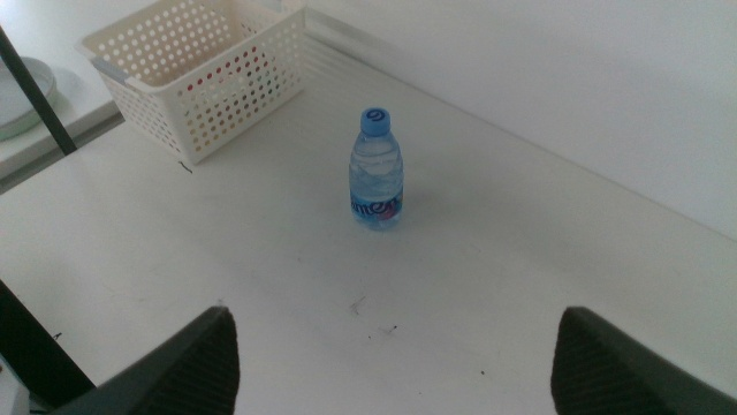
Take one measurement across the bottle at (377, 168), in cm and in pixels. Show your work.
Real size ≈ 6.1 cm
Edge pixels: (349, 168), (402, 168)
Size in the image = 402 − 349 = 53 px
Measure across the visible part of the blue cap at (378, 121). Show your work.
Real size ≈ 3.0 cm
Edge pixels: (361, 121), (389, 121)
Size in the image = 389 − 361 = 28 px
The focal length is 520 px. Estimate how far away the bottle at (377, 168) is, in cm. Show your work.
Distance = focal length × real size / size in the image = 520 × 6.1 / 53 = 59.8 cm
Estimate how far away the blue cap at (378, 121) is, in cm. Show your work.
Distance = focal length × real size / size in the image = 520 × 3.0 / 28 = 55.7 cm
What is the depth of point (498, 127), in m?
0.804
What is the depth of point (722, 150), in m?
0.588
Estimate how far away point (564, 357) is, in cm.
11.2
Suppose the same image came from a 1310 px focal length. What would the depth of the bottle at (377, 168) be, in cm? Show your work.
Distance = focal length × real size / size in the image = 1310 × 6.1 / 53 = 150.8 cm
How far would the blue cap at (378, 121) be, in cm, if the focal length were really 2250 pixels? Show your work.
Distance = focal length × real size / size in the image = 2250 × 3.0 / 28 = 241.1 cm
